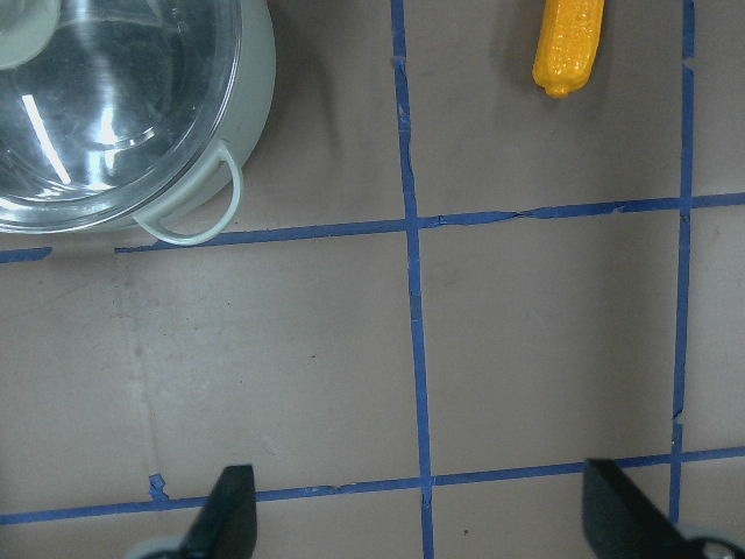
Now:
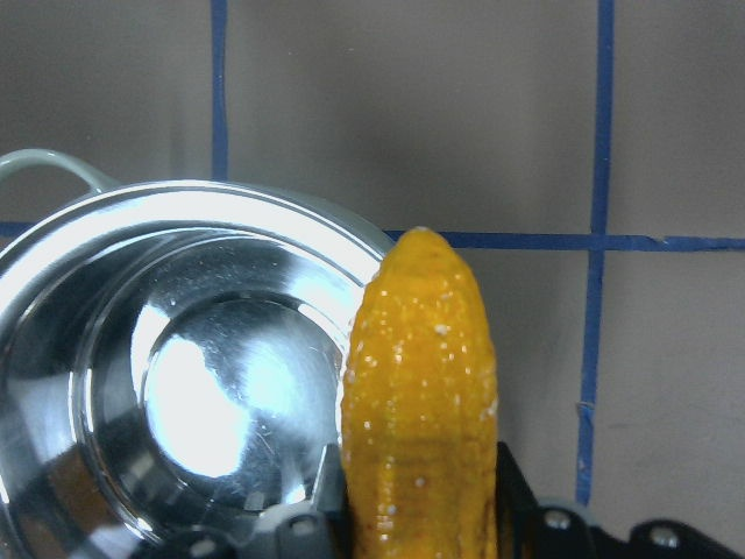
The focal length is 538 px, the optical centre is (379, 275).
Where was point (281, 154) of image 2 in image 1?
out of view
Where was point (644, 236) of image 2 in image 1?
out of view
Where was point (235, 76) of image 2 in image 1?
out of view
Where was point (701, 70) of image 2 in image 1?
out of view
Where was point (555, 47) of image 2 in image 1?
out of view
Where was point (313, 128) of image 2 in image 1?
out of view
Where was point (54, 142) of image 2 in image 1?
out of view
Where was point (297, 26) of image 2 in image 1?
out of view
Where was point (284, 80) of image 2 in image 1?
out of view
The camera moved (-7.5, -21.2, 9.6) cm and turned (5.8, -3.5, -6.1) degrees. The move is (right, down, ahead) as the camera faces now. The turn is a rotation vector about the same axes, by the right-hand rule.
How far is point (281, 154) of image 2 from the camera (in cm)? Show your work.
Match in image 1: out of view, so can't triangulate
Depth by eye ≈ 34.5 cm
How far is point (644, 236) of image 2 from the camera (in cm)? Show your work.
Match in image 1: out of view, so can't triangulate
Depth by eye ≈ 34.2 cm
